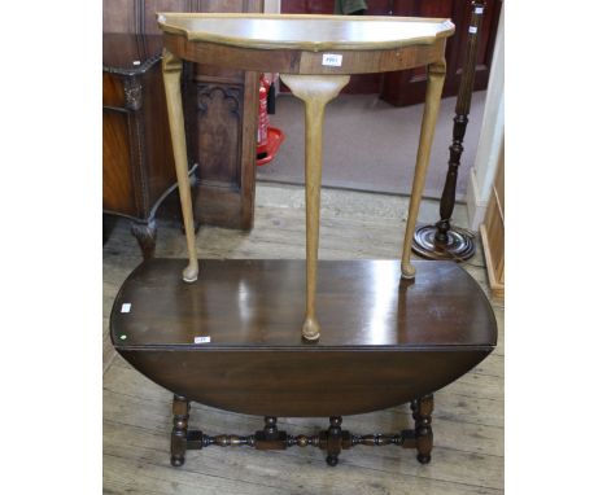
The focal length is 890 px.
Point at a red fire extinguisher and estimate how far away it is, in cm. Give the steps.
Pixel: (263, 127)
Endpoints: (263, 74), (269, 162)
Span in the image = sqrt((269 - 263)**2 + (162 - 74)**2) = 88 px
Physical span ~ 43.6 cm
Depth = focal length * physical span / span in the image = 890 * 43.6 / 88 = 441.0 cm
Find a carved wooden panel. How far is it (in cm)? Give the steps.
Pixel: (219, 131)
Endpoints: (217, 84), (219, 180)
Span in the image = sqrt((219 - 217)**2 + (180 - 84)**2) = 96 px
Physical span ~ 39.0 cm
Depth = focal length * physical span / span in the image = 890 * 39.0 / 96 = 361.6 cm
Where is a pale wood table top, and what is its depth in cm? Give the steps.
Pixel: (306, 31)
Endpoints: (161, 26), (452, 31)
Span in the image = sqrt((452 - 161)**2 + (31 - 26)**2) = 291 px
Physical span ~ 77.1 cm
Depth = focal length * physical span / span in the image = 890 * 77.1 / 291 = 235.8 cm
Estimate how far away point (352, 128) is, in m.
4.977
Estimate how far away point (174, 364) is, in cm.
247.1
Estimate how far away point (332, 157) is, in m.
4.547
